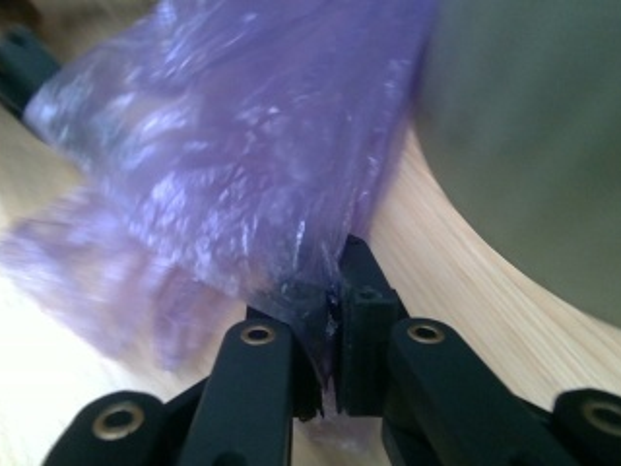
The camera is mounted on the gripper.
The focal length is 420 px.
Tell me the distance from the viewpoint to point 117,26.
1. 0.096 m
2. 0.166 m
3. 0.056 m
2
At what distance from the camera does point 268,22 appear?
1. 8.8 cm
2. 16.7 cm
2
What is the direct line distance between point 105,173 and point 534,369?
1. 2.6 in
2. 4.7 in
2
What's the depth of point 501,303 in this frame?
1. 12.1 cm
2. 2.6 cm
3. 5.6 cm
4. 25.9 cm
1
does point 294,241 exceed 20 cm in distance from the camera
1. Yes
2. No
2
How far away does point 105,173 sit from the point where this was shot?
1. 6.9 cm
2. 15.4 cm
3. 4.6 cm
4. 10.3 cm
4
